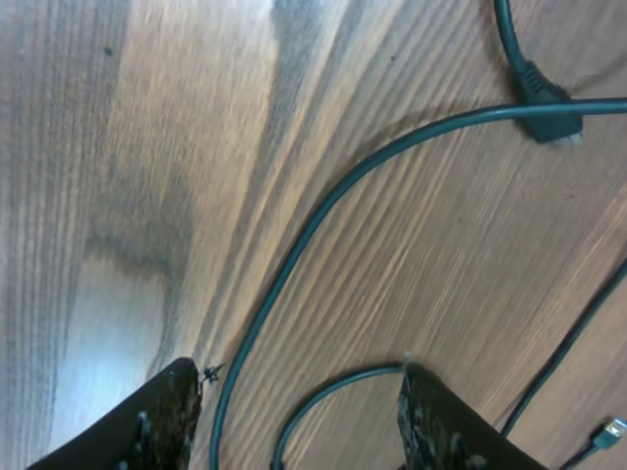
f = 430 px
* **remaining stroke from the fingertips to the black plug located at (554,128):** 14.6 centimeters.
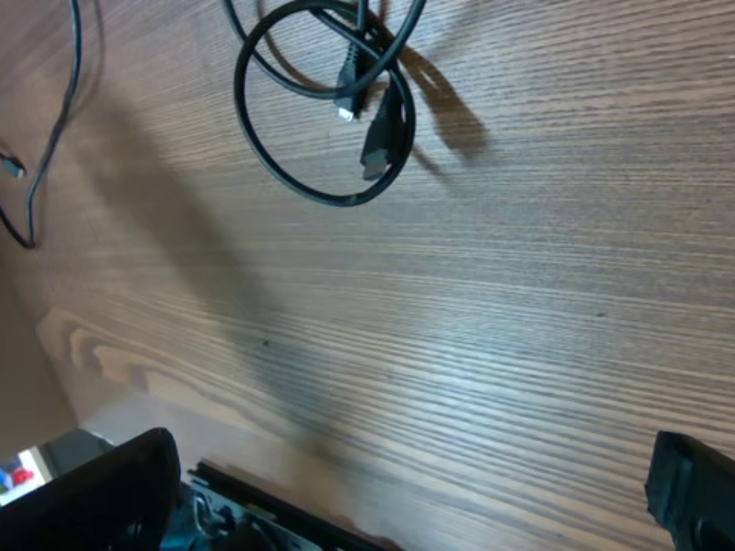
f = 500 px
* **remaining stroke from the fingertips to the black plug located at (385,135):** 16.9 centimeters.
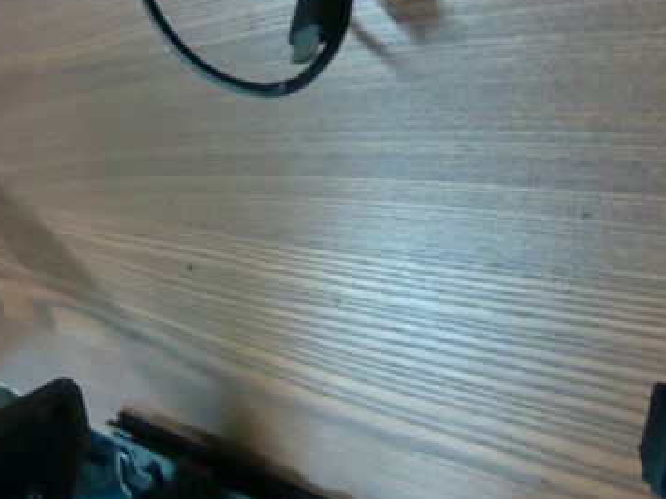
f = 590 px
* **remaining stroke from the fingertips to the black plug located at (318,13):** 16.6 centimeters.
